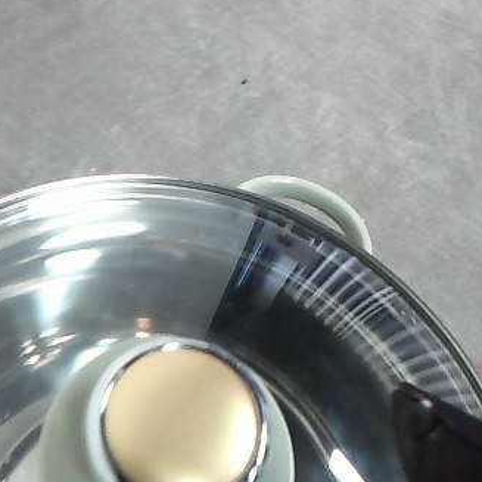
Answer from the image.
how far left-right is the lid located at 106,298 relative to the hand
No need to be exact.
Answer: It comes to 1 in left.
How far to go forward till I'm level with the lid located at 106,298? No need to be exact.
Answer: That'd be 6 in.
